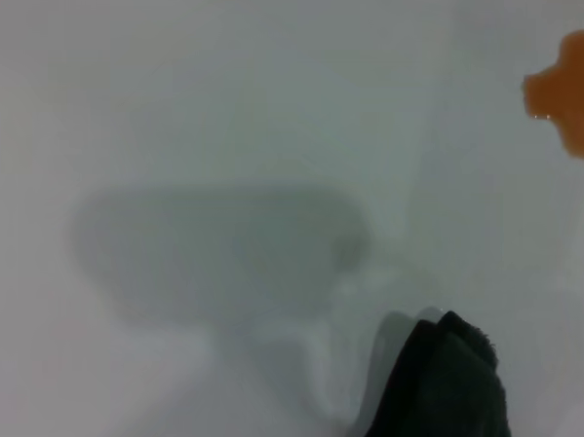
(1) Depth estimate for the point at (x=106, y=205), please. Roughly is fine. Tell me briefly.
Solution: It's roughly 219 millimetres from the lens.
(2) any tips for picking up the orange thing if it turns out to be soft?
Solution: grip it gently, don't squeeze hard
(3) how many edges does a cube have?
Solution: a cube has 12 edges.
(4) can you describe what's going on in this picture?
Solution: it's a blurry view of a mostly empty, pale grey-white surface with soft shadows across it. a dark, rough-edged thing pokes up from the bottom, and part of a shiny orange shape shows at the right edge.
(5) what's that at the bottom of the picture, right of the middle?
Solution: it's a dark, nearly black thing with a rough, bumpy tip, maybe part of the gripper.
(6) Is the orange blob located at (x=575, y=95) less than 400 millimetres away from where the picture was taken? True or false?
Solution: True
